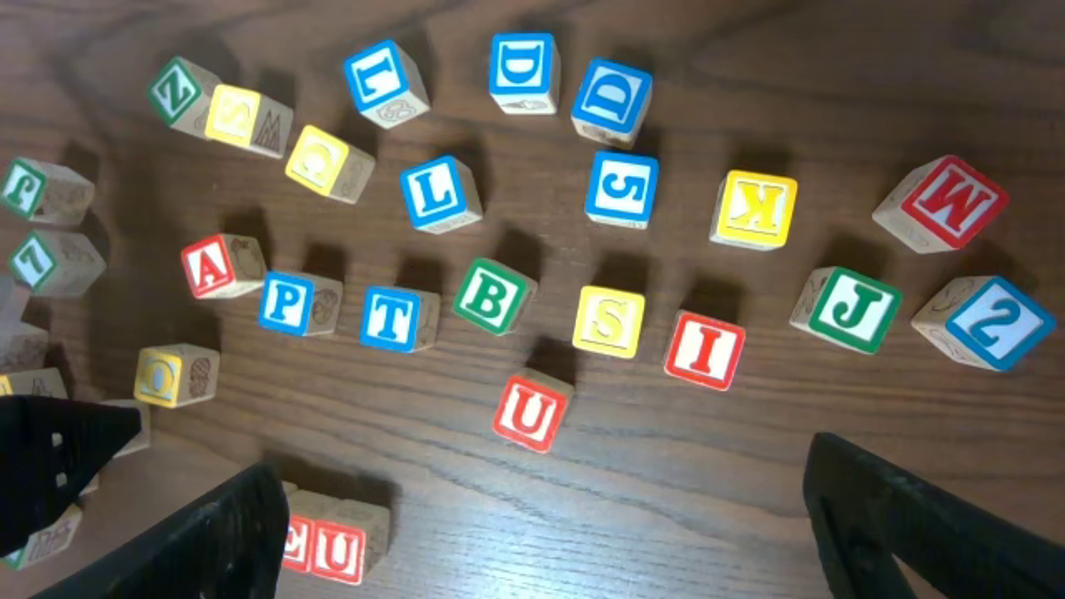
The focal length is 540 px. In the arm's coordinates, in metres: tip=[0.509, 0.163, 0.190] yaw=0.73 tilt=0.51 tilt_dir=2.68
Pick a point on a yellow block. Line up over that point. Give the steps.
Yellow block: at (611, 308)
Spot straight below the gripper: (604, 380)
Gap right in the picture ≈ 0.005 m
Gap up in the picture ≈ 0.037 m
Picture right, in the arm's axes = (cos(yaw), sin(yaw)) = (cos(0.73), sin(0.73)) = (0.745, 0.667)
Picture up, in the arm's axes = (-sin(yaw), cos(yaw)) = (-0.667, 0.745)
Move = gap right × picture right + gap up × picture up = 0.005 × (0.745, 0.667) + 0.037 × (-0.667, 0.745) = (-0.021, 0.031) m
Target = tip + move = (0.509, 0.163) + (-0.021, 0.031) = (0.488, 0.194) m
Distance to move = √((-0.021)² + 0.031²) = 0.037 m
Lined up already (within 0.02 m)? 0.037 ≥ 0.02, so no
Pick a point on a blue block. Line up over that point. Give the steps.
Blue block: at (390, 310)
Spot straight below the gripper: (604, 380)
Gap right in the picture ≈ -0.107 m
Gap up in the picture ≈ 0.037 m
Picture right, in the arm's axes = (cos(yaw), sin(yaw)) = (cos(0.73), sin(0.73)) = (0.745, 0.667)
Picture up, in the arm's axes = (-sin(yaw), cos(yaw)) = (-0.667, 0.745)
Move = gap right × picture right + gap up × picture up = -0.107 × (0.745, 0.667) + 0.037 × (-0.667, 0.745) = (-0.104, -0.044) m
Target = tip + move = (0.509, 0.163) + (-0.104, -0.044) = (0.405, 0.119) m
Distance to move = √((-0.104)² + (-0.044)²) = 0.113 m
Lined up already (within 0.02 m)? 0.113 ≥ 0.02, so no
